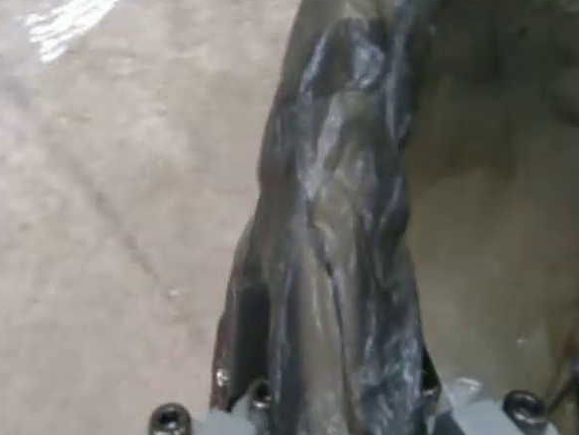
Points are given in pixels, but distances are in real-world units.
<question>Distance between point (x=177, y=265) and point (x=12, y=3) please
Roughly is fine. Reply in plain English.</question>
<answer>Somewhere around 19 centimeters.</answer>
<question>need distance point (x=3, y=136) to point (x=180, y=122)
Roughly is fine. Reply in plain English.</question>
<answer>I get 12 centimeters.</answer>
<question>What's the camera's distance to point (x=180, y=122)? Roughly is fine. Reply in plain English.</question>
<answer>It's roughly 35 centimeters from the lens.</answer>
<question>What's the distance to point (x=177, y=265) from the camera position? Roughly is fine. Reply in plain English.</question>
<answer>About 31 centimeters.</answer>
